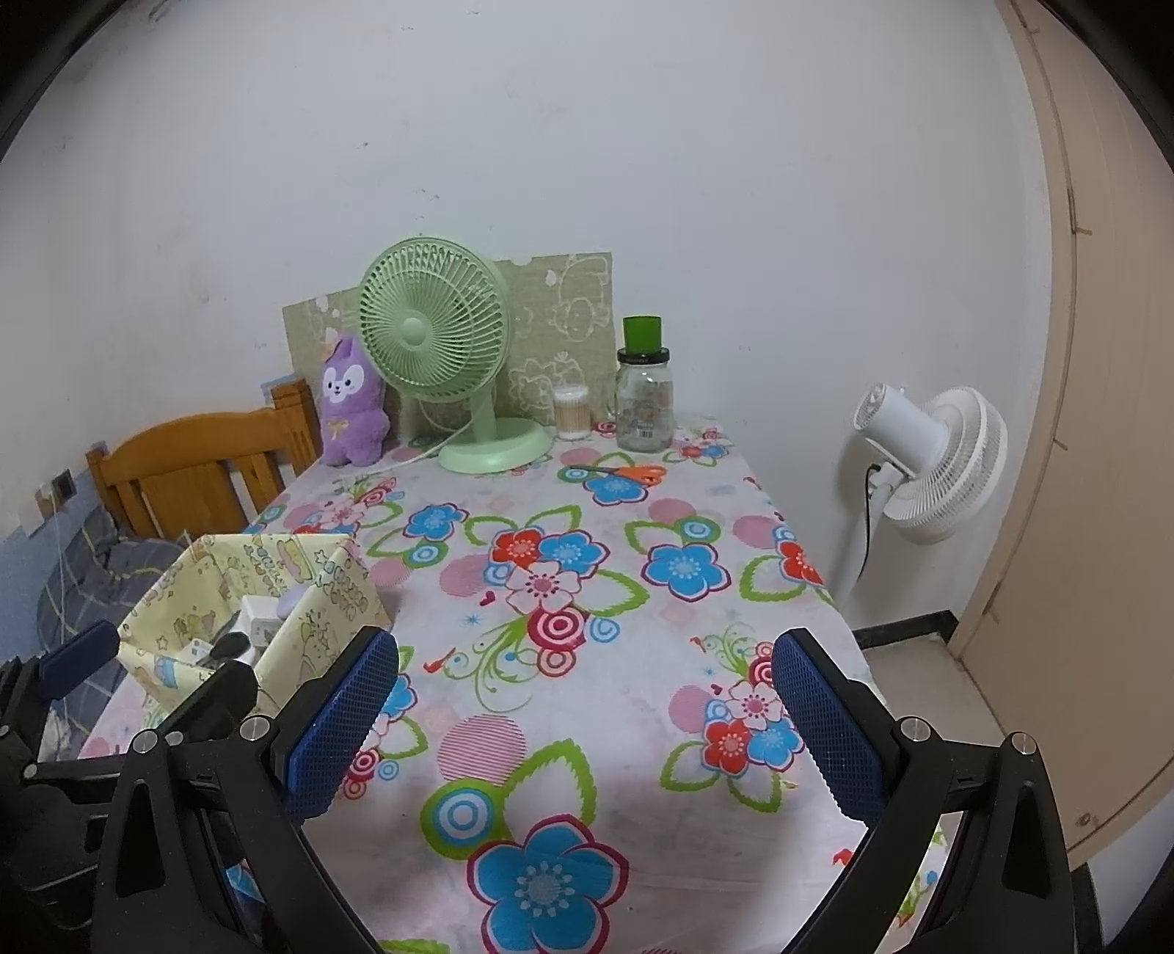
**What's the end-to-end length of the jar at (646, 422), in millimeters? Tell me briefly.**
End to end, the jar at (646, 422) spans about 138 mm.

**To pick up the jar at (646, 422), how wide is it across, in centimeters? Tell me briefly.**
For the jar at (646, 422), the width is 7.9 cm.

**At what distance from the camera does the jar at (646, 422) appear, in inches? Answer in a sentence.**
The estimated depth of the jar at (646, 422) from the camera is 24.0 in.

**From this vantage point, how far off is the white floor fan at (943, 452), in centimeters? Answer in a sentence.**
The white floor fan at (943, 452) lies at roughly 54.9 cm from the camera.

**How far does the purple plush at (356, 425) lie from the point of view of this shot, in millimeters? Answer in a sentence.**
From where the picture was taken, the purple plush at (356, 425) is about 648 mm away.

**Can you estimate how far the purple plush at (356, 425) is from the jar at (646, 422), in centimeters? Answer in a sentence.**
Measured point to point, the jar at (646, 422) and the purple plush at (356, 425) are 44.6 cm apart.

